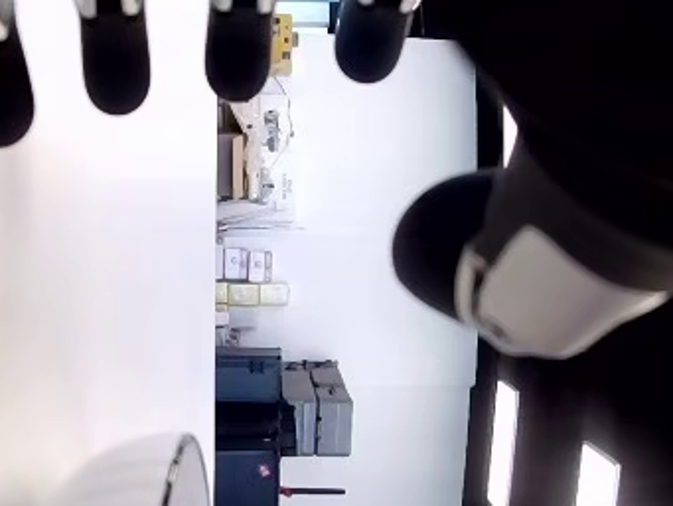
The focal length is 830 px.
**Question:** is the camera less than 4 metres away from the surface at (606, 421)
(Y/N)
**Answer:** Y

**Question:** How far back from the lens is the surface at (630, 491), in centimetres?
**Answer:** 281.4 centimetres

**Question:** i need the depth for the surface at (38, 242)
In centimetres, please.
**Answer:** 19.6 centimetres

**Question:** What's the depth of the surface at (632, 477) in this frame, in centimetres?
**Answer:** 281.6 centimetres

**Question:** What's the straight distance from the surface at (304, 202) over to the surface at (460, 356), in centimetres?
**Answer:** 109.1 centimetres

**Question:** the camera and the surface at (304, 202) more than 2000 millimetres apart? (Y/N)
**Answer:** Y

